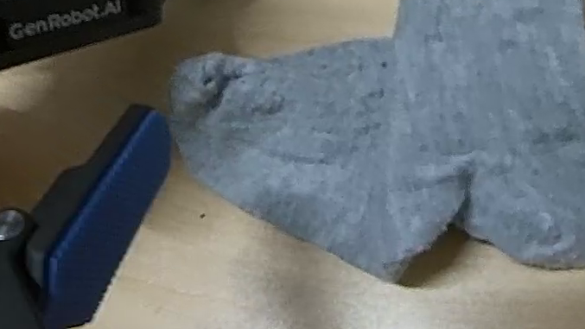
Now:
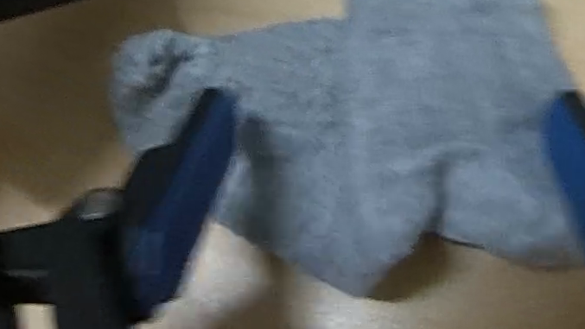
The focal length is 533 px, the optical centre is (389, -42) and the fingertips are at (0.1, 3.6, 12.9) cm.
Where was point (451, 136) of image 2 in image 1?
[480, 145]
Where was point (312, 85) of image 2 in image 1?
[348, 96]
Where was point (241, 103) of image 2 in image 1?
[283, 113]
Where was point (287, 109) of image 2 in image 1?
[325, 117]
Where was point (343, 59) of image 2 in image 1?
[391, 63]
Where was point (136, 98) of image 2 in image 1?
[191, 112]
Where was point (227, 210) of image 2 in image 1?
[273, 206]
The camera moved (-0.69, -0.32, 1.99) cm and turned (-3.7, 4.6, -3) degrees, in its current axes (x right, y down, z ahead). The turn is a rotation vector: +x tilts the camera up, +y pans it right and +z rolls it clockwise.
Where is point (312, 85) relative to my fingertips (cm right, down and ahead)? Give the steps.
Match in image 1: (348, 96)
Lens distortion: small
Corrected for the turn = (348, 96) rotated by (3.7, -4.6, 3) degrees = (299, 58)
Parallax in y = 58 - 85 = -27 px
Pixels from centre = 58 - (-42) = 100 px
Depth = (focal length * move down - pixels from centre * move ahead) / parallax = (533 * (-0.32) - 100 * 1.99) / (-27) = (-170.56 - 199) / (-27) = -369.56 / (-27) = 13.7 cm
Right of the camera = (x - centre x) * depth / focal length = (312 - 389) * 13.7 / 533 = -2.0 cm
Down from the camera = (y - centre y) * depth / focal length = (85 - (-42)) * 13.7 / 533 = 3.3 cm
Offset = (right, down, depth) - fingertips = (-2.0, 3.3, 13.7) - (0.1, 3.6, 12.9) = (-2.1, -0.3, 0.8) cm
Between the fingers? maybe
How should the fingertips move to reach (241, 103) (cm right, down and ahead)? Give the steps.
Match in image 1: (283, 113)
Lens distortion: small
Corrected for the turn = (283, 113) rotated by (3.7, -4.6, 3) degrees = (233, 72)
Parallax in y = 72 - 103 = -31 px
Pixels from centre = 72 - (-42) = 114 px
Depth = (focal length * move down - pixels from centre * move ahead) / parallax = (533 * (-0.32) - 114 * 1.99) / (-31) = (-170.56 - 226.86) / (-31) = -397.42 / (-31) = 12.8 cm
Right of the camera: about -3.7 cm
Down from the camera: about 3.7 cm
Offset = (right, down, depth) - fingertips = (-3.7, 3.7, 12.8) - (0.1, 3.6, 12.9) = (-3.8, 0.1, -0.1) cm
Between the fingers? maybe
